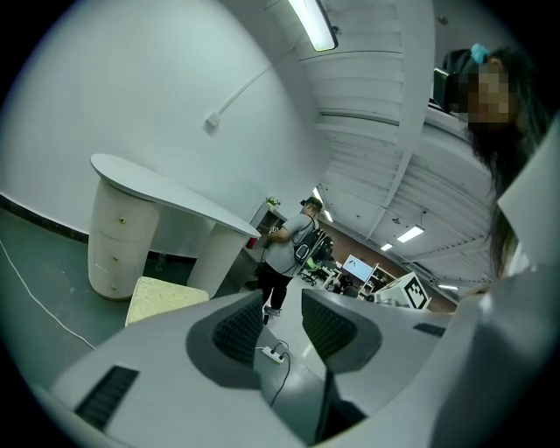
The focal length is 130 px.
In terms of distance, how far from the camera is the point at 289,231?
49.68 inches

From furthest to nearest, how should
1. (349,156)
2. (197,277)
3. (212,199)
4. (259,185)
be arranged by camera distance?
(349,156)
(259,185)
(212,199)
(197,277)

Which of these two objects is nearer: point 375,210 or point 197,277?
point 197,277

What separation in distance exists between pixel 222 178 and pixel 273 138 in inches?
28.17

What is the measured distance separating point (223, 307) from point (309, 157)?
2.183 m

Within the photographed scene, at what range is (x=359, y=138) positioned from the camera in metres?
1.581

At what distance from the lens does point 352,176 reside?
251.4 cm

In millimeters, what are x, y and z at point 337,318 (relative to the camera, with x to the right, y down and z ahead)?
(34, 57, 66)

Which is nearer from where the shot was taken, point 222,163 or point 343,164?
point 222,163

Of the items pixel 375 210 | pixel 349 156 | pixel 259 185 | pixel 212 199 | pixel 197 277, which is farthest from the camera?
pixel 375 210

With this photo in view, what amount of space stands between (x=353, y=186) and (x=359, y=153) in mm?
1076

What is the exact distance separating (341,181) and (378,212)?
4.098 ft

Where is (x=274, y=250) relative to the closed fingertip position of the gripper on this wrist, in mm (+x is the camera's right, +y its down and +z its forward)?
(-76, 234, 1264)

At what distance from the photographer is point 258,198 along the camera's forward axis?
1.562 m

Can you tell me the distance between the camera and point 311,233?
1301mm

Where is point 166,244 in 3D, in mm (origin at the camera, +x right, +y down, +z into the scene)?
(-1039, 192, 978)

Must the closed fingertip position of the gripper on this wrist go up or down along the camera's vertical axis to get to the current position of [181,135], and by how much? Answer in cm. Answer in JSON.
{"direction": "up", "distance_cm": 69.3}

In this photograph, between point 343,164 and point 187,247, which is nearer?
point 187,247

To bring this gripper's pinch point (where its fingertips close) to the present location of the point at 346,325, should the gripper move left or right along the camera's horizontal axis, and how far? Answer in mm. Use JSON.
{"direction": "right", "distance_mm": 29}

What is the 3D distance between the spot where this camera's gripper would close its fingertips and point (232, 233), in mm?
878

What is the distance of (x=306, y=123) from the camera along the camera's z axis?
152.7 centimetres

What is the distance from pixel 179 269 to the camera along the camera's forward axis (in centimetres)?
107.7

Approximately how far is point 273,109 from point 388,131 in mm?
1288

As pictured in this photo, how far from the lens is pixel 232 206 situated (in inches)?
53.25

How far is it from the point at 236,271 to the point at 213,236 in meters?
0.862

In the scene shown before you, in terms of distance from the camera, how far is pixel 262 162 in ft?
4.470

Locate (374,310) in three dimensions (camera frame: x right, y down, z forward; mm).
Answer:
(56, 52, 61)
